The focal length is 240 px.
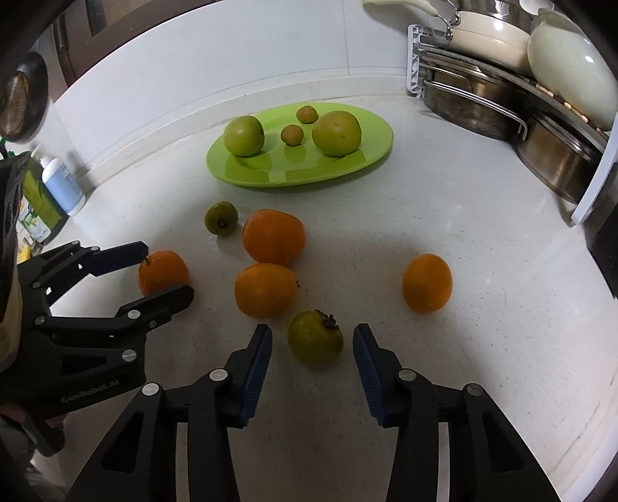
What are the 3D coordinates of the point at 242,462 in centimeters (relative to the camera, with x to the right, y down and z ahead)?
(-3.9, 10.9, 9.4)

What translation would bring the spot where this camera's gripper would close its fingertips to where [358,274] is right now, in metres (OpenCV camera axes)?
(0.029, -0.030, 0.027)

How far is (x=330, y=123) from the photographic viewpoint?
0.20 metres

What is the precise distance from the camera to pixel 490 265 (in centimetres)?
14.7

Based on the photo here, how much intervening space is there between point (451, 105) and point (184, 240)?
16.53 inches

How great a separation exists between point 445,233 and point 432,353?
0.10m

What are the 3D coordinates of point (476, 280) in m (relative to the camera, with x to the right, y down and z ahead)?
(0.117, 0.011, 0.142)

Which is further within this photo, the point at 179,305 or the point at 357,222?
the point at 357,222

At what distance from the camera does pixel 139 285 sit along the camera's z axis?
13.8 cm

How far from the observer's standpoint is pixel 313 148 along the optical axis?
24.8 cm

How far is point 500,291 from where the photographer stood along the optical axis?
5.28 inches

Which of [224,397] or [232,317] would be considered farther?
[232,317]

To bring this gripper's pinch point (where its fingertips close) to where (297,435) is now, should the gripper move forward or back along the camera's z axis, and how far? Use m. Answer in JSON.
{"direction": "back", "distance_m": 0.026}

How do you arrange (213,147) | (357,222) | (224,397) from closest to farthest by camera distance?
(224,397)
(357,222)
(213,147)

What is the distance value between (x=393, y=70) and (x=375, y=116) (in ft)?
0.77

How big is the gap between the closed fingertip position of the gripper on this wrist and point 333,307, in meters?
0.02

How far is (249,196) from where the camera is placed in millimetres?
217

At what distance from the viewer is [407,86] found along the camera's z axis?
35.5cm

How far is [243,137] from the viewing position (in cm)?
22.4

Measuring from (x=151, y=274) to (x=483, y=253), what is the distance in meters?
0.24

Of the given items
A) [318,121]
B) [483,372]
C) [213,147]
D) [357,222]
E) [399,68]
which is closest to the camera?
[483,372]

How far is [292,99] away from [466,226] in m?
0.37

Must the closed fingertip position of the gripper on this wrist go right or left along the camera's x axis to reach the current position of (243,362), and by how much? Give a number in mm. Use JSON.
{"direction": "left", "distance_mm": 28}

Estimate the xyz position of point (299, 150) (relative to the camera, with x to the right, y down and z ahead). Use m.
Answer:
(-0.016, -0.131, 0.249)

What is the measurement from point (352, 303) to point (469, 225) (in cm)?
12.6

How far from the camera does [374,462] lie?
0.09 m

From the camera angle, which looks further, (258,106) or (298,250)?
(258,106)
